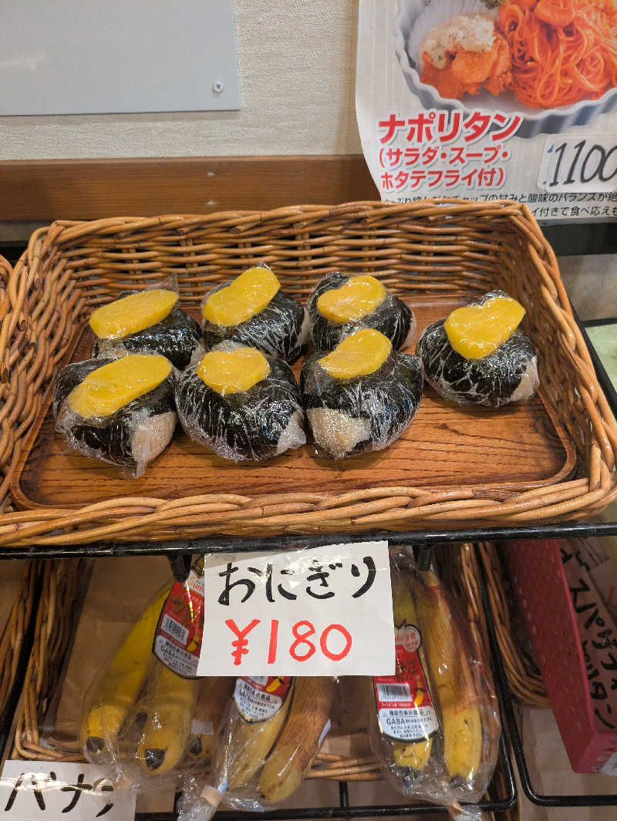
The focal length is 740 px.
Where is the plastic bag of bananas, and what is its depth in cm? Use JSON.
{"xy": [150, 711], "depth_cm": 59.1}
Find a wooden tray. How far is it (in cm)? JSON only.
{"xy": [406, 462], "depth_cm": 58.6}
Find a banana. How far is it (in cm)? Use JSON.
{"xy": [450, 679], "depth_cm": 61.0}
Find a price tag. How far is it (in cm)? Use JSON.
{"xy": [299, 613], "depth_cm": 50.4}
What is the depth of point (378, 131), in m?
0.683
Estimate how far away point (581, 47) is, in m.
0.636
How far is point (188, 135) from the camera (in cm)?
70.3
